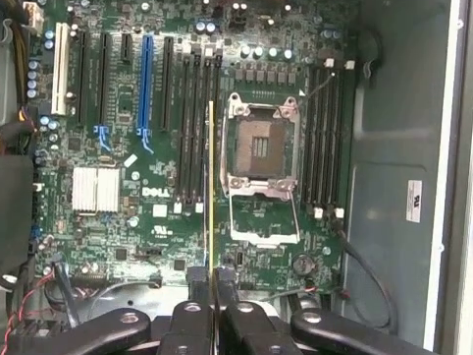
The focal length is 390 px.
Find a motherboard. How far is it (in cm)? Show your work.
Location: (196, 109)
Endpoints: (40, 126), (349, 142)
Size in pixels = sqrt((349 - 40)^2 + (142 - 126)^2) = 309 px
Real size: about 30.5 cm
Depth = focal length * real size / size in pixels = 390 * 30.5 / 309 = 38.5 cm
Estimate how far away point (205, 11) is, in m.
0.38
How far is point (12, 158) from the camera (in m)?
0.31
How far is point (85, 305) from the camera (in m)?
0.38
